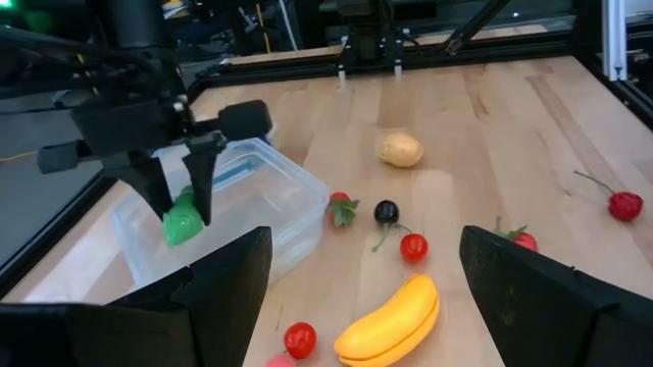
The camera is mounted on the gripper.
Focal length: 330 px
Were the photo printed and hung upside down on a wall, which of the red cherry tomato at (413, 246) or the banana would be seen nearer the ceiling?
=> the banana
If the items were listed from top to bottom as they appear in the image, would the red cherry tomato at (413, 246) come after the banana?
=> no
